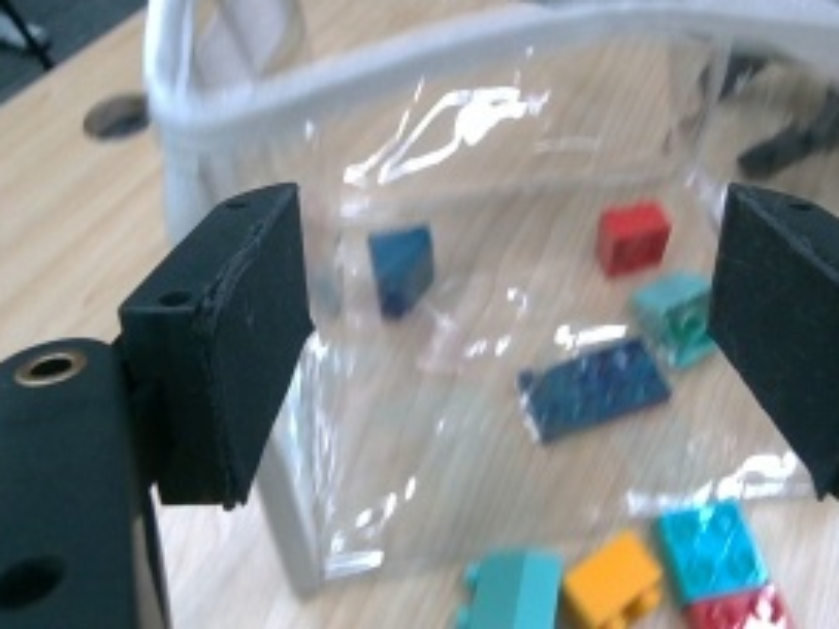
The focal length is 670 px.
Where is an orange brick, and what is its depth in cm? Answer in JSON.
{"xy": [617, 577], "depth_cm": 23.5}
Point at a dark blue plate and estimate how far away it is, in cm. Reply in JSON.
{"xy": [595, 388], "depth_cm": 31.2}
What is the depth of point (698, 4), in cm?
15.1
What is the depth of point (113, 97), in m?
0.465
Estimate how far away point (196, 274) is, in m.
0.081
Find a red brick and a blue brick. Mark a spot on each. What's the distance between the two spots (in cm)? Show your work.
Red brick: pixel (633, 237), depth ≈ 33.6 cm
Blue brick: pixel (404, 268), depth ≈ 32.3 cm
Gap in the image plane ≈ 11.4 cm
Depth gap = 33.6 - 32.3 = 1.3 cm
Straight-line distance = √(gap in the image plane² + depth gap²) = √(11.4² + 1.3²) = 11.5 cm
